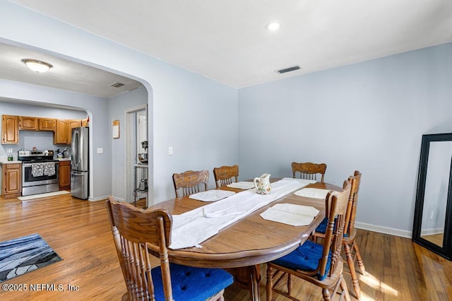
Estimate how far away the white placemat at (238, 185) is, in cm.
236.3
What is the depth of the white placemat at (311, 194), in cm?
199.2
